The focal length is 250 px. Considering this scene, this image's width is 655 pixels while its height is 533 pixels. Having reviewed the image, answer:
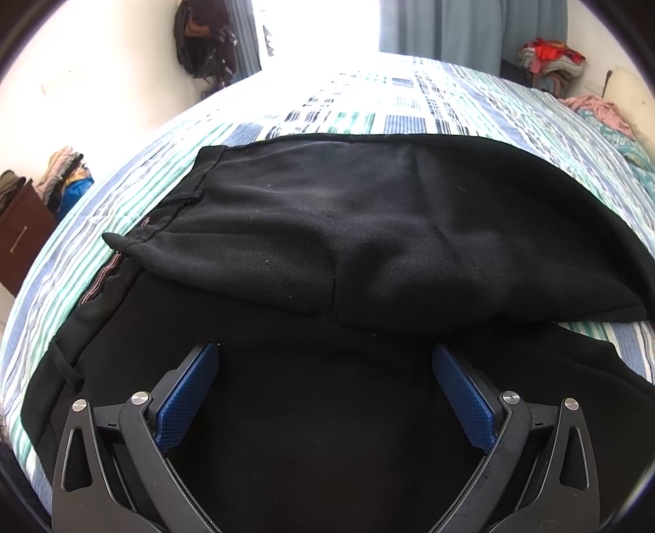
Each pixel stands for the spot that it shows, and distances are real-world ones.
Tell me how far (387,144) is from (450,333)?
18.6cm

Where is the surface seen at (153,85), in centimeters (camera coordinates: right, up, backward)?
(-133.0, 144.7, -122.0)

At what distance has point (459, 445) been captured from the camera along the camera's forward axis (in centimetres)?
7.5

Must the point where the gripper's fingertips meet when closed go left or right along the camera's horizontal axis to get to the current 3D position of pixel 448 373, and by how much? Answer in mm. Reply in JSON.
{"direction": "right", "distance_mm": 50}

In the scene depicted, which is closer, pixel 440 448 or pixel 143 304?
pixel 440 448

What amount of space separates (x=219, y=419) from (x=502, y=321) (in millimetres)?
140

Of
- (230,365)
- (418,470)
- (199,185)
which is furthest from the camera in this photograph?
(199,185)

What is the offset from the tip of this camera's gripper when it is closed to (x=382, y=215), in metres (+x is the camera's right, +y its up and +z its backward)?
(0.033, 0.066, -0.006)

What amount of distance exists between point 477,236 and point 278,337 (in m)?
0.12

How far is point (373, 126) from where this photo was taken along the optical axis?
26.7cm

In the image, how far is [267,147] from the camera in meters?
0.23

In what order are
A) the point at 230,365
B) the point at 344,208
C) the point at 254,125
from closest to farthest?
the point at 230,365 → the point at 344,208 → the point at 254,125

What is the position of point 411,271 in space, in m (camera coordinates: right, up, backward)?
(0.035, 0.000, -0.097)

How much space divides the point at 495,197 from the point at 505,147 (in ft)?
0.18

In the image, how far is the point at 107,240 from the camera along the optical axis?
130 millimetres

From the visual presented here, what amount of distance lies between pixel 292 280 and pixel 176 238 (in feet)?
0.28

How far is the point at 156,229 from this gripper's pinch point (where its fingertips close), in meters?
0.14

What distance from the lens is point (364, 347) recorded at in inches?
4.07

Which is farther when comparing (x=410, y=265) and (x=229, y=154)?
(x=229, y=154)

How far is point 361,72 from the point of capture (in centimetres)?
53.3

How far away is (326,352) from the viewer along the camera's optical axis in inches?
4.05

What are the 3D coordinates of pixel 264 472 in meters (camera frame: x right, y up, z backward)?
(-0.023, -0.078, -0.073)

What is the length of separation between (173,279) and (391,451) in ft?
0.42

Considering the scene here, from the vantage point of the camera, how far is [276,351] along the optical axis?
0.10 m

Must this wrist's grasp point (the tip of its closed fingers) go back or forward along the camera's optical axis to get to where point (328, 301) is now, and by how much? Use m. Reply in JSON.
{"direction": "back", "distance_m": 0.027}

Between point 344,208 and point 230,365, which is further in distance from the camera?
point 344,208

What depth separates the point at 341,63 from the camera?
0.68 meters
